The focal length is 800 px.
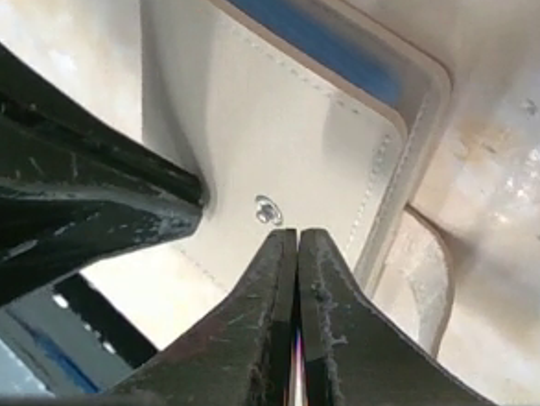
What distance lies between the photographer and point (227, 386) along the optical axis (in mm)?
80

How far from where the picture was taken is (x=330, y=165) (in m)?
0.170

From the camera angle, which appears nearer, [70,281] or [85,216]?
[85,216]

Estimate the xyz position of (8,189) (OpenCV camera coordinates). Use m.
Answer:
(-0.048, -0.003, 0.149)

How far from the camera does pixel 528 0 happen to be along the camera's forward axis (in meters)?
0.132

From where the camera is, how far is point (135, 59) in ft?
0.755

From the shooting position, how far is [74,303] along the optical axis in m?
0.393

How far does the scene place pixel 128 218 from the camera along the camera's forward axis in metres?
0.197

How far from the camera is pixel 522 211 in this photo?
161 mm

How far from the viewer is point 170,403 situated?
0.075m

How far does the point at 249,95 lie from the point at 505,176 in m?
0.057

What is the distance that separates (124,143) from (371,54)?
0.067 metres

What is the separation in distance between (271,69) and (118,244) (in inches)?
2.73

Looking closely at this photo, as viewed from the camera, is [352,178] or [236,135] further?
[236,135]

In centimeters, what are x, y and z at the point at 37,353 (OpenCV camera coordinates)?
(-12.8, 8.2, 46.0)

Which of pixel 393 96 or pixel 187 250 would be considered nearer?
pixel 393 96

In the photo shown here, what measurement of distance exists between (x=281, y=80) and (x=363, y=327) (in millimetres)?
79

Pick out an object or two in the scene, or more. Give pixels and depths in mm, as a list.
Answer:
- card holder (277,130): 175 mm
